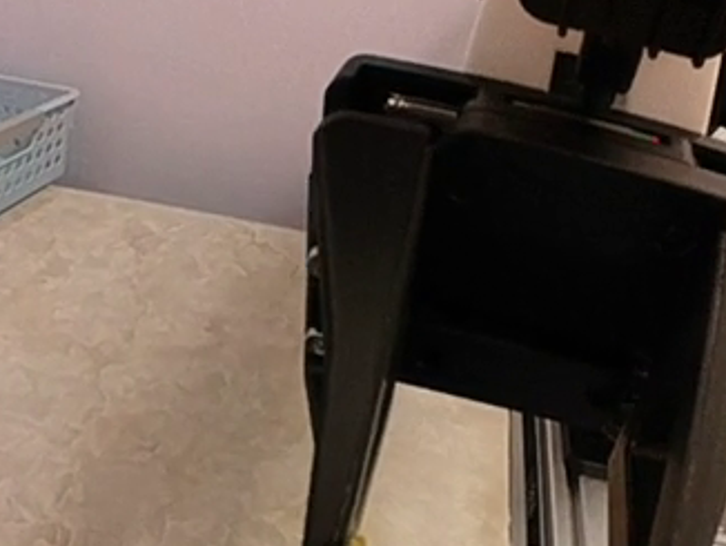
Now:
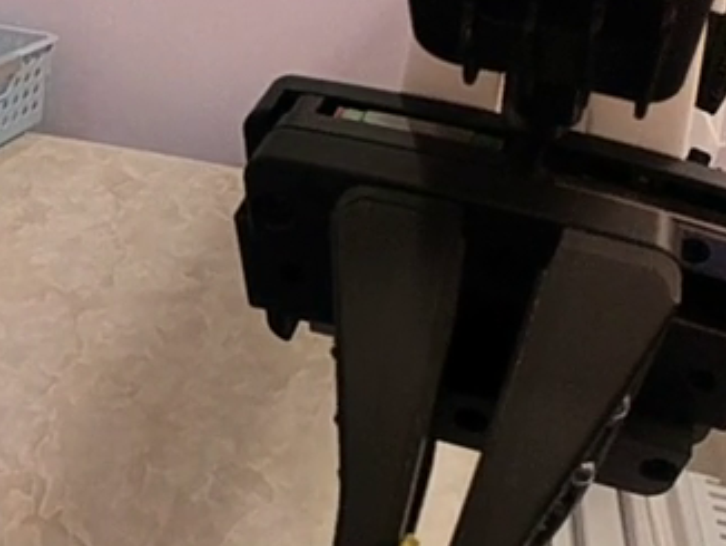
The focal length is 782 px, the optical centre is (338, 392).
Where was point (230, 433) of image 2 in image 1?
[246, 486]
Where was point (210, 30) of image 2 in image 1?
[228, 86]
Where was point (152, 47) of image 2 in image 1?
[172, 103]
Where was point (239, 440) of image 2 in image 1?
[255, 493]
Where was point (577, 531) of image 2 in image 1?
out of view
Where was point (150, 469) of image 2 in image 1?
[169, 520]
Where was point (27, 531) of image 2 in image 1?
out of view
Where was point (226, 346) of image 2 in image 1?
[243, 401]
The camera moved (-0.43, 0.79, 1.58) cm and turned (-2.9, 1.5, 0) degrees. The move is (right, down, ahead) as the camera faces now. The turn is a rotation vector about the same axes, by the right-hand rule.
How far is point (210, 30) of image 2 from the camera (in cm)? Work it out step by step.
Match in image 1: (228, 86)
Lens distortion: too large to triangulate
Depth ~ 61.5 cm
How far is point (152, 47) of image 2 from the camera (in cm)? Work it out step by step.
Match in image 1: (172, 103)
Lens distortion: too large to triangulate
Depth ~ 63.0 cm
